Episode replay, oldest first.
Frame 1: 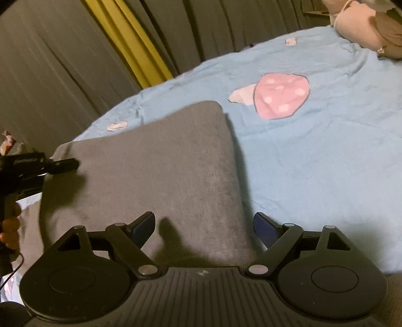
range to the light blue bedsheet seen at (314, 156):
180 mm.
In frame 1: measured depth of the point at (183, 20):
880 mm.
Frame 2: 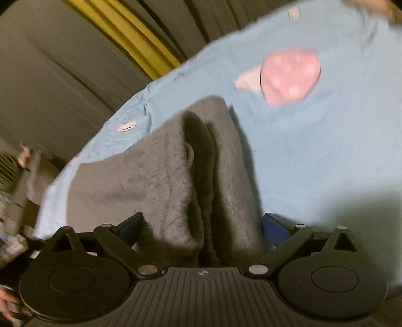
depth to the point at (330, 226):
116 mm.
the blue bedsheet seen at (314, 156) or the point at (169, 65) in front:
The blue bedsheet seen at (314, 156).
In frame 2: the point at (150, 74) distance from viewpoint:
1058 mm.
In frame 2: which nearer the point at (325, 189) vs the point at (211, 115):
The point at (325, 189).
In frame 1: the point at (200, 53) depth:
1054 mm.
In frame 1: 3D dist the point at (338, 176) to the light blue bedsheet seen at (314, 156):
37 mm.
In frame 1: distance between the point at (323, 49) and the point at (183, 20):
949 mm.
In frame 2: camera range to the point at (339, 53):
179 mm.
